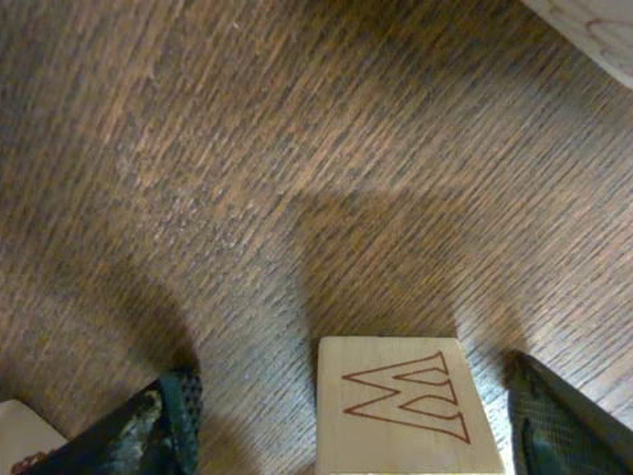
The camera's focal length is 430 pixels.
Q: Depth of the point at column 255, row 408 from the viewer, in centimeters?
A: about 10.4 centimeters
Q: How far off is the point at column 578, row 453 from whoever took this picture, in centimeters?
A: about 6.2 centimeters
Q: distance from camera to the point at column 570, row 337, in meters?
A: about 0.090 meters
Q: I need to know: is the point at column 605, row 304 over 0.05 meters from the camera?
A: yep
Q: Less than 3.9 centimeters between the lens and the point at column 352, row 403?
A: nope
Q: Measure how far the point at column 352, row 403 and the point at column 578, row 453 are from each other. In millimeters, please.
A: about 36 millimeters
